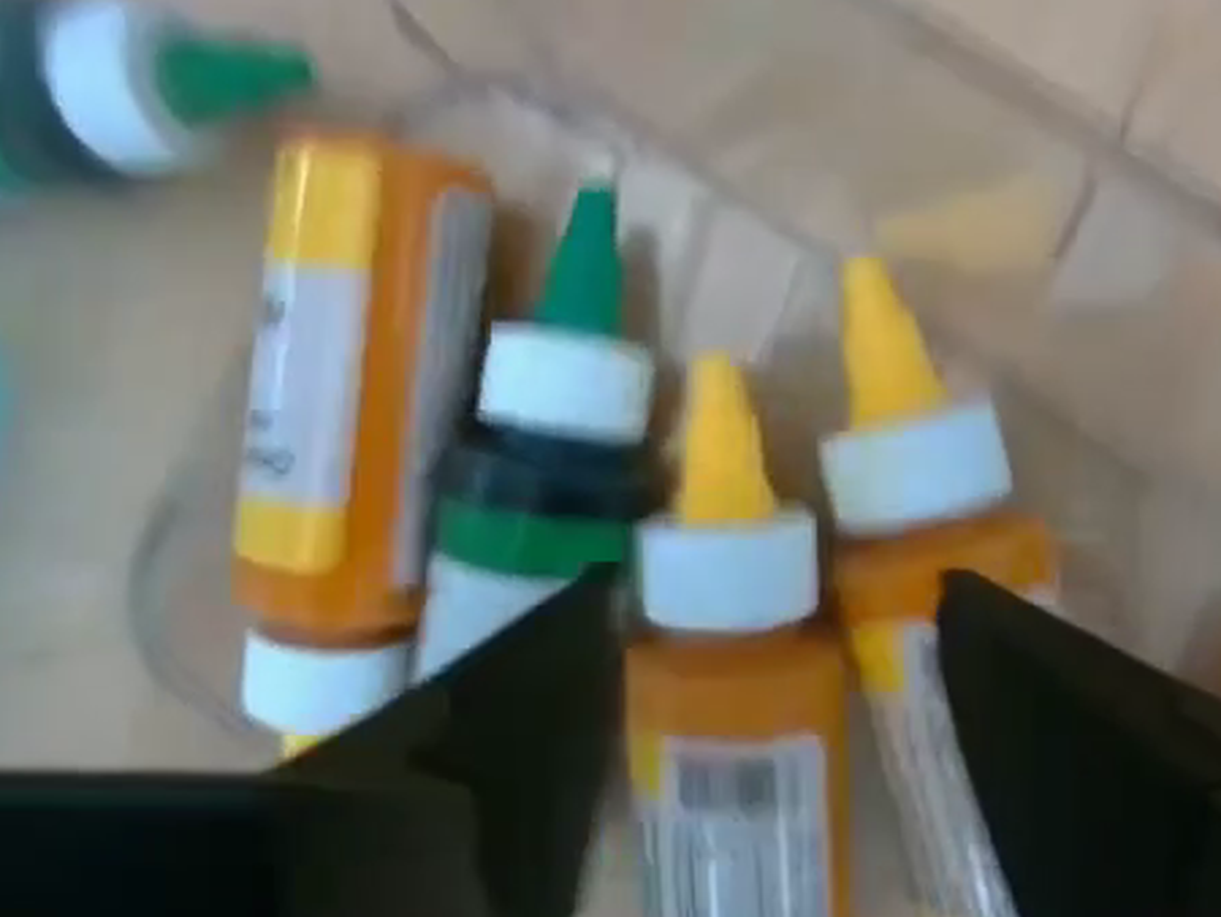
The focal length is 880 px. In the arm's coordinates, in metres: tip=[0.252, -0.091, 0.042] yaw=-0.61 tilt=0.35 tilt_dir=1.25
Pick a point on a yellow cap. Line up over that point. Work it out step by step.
Yellow cap: at (728, 606)
Spot straight below the gripper: (777, 580)
Gap right in the image: about -0.007 m
Gap up in the image: about -0.004 m
Image right, in the arm's axes = (cos(yaw), sin(yaw)) = (cos(-0.61), sin(-0.61)) = (0.820, -0.573)
Image up, in the arm's axes = (-sin(yaw), cos(yaw)) = (0.573, 0.820)
Move = gap right * image right + gap up * image up = -0.007 * (0.820, -0.573) + (-0.004) * (0.573, 0.820) = (-0.008, 0.001) m
Goal = tip + move = (0.252, -0.091) + (-0.008, 0.001) = (0.244, -0.090) m
Length of the move = sqrt((-0.008)^2 + 0.001^2) = 0.008 m
Lined up to begin with (within 0.02 m)? 0.008 < 0.02, so yes
